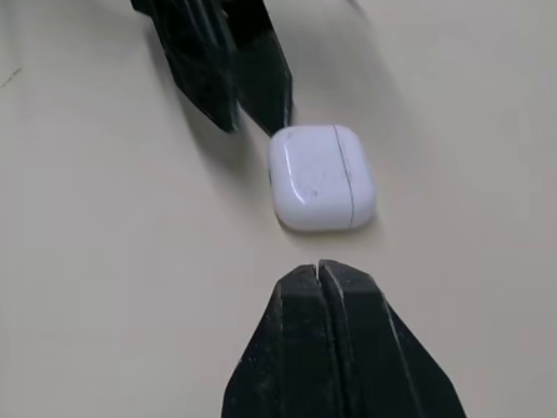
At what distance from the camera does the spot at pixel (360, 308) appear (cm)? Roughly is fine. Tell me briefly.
7 cm.
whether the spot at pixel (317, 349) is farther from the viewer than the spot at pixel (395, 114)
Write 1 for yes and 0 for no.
0
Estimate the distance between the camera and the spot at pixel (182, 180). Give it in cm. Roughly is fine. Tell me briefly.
22 cm.
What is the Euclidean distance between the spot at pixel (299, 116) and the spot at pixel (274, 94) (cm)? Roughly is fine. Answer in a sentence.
They're about 2 cm apart.
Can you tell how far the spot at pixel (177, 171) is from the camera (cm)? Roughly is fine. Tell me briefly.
Looks like 23 cm.
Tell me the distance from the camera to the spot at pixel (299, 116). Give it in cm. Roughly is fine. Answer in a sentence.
Its depth is about 25 cm.
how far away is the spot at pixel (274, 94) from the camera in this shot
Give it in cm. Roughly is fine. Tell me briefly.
24 cm or so.
